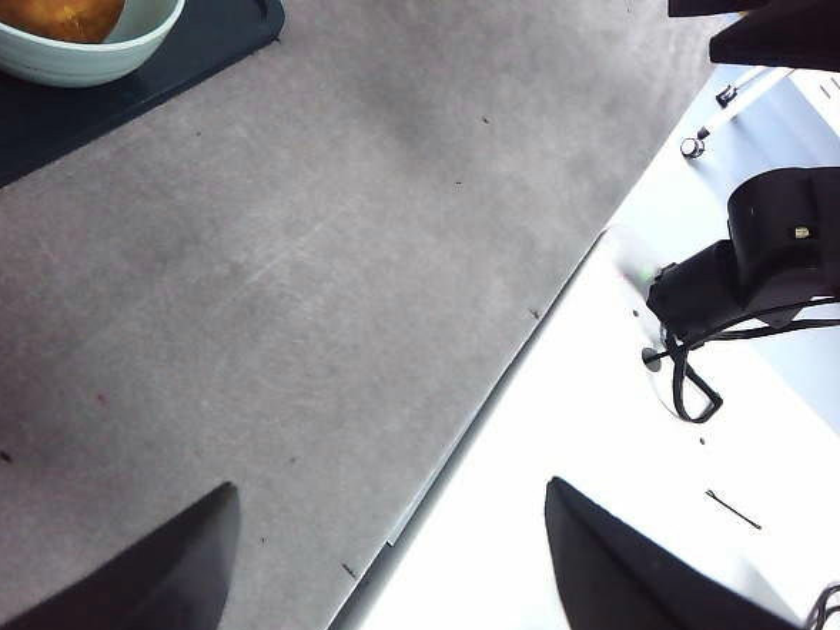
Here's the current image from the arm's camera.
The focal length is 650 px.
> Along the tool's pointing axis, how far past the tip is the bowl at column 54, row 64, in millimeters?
approx. 208 millimeters
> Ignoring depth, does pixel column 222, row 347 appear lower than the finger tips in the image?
no
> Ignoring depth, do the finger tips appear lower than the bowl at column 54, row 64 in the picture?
yes
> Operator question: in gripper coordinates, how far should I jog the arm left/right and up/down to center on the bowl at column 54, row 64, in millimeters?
left by 151 millimeters / up by 86 millimeters
